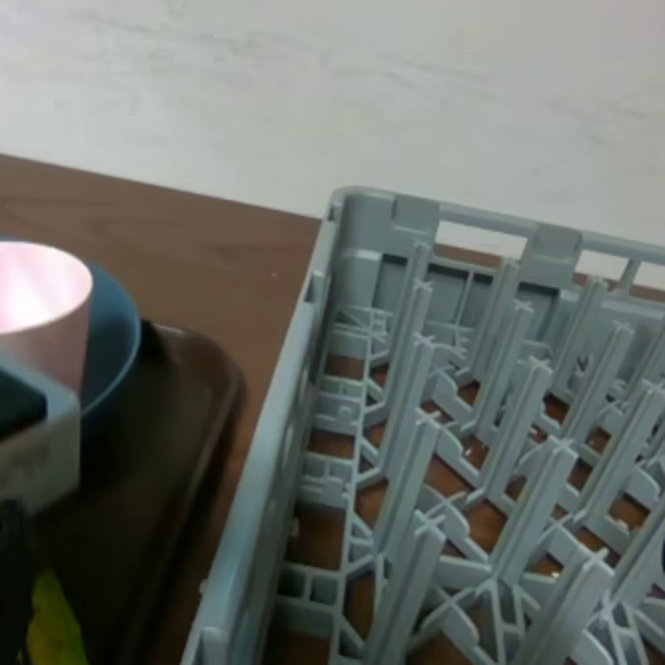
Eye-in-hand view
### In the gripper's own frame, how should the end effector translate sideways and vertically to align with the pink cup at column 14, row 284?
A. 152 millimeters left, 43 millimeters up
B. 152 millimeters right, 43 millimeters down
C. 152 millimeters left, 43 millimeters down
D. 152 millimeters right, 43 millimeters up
C

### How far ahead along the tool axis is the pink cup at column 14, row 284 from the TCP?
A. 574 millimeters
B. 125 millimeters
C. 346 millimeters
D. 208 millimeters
D

